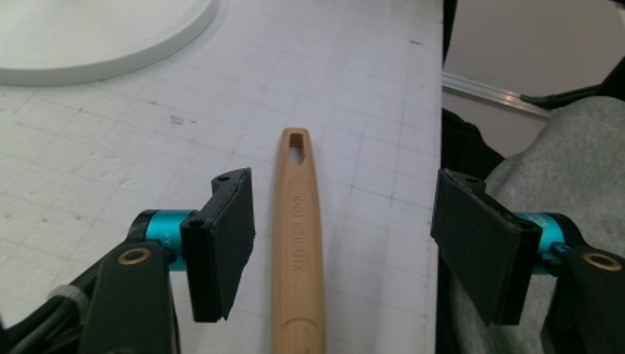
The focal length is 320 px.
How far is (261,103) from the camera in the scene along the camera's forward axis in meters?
0.210

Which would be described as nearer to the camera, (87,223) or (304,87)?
(87,223)

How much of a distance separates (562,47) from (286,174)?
130.5 cm

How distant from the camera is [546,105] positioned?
1229 millimetres

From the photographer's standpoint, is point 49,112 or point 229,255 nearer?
point 229,255

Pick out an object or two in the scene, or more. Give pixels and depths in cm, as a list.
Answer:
- handle (297, 236): 14.5 cm

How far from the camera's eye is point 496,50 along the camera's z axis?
1.146 m

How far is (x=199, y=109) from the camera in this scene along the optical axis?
0.659 feet

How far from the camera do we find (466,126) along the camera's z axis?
1.149 ft

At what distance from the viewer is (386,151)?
202mm

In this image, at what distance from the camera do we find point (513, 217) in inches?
2.88

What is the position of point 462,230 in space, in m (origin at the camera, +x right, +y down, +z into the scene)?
(0.042, 0.015, 0.089)

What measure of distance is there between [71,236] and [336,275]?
0.419 feet

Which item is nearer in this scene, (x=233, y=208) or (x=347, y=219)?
(x=233, y=208)

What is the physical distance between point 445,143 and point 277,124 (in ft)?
0.673

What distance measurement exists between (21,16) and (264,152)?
0.616 ft

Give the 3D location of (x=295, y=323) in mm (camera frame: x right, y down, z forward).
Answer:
(-7, 58, 126)

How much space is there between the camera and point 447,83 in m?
1.226
